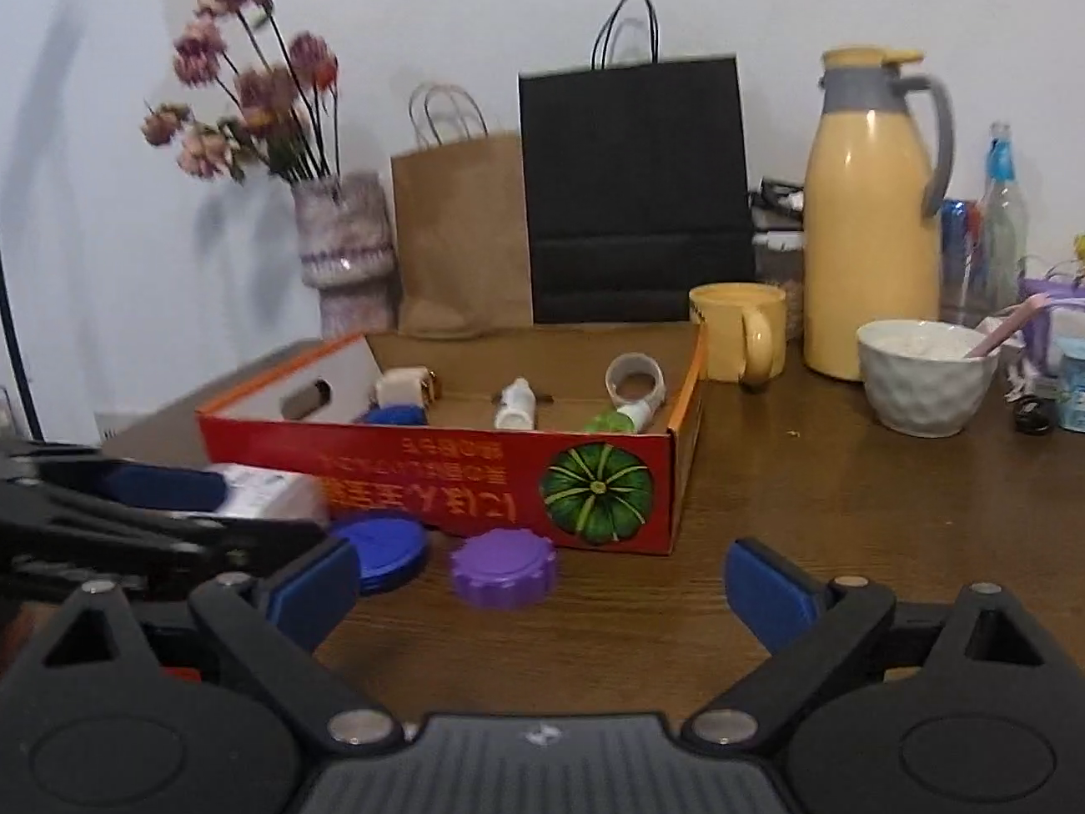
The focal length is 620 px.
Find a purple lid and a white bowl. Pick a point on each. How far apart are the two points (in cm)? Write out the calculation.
Purple lid: pixel (503, 569), depth: about 29.2 cm
White bowl: pixel (924, 377), depth: about 37.3 cm
Gap in the image plane: about 29.9 cm
Depth gap = 37.3 - 29.2 = 8.1 cm
Straight-line distance = sqrt(gap in the image plane^2 + depth gap^2) = sqrt(29.9^2 + 8.1^2) = 31.0 cm
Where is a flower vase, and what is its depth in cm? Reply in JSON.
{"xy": [344, 248], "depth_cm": 76.7}
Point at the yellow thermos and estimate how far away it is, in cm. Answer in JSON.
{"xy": [870, 214], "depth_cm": 46.9}
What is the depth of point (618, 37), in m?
0.684
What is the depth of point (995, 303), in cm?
55.4
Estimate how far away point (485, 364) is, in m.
0.560
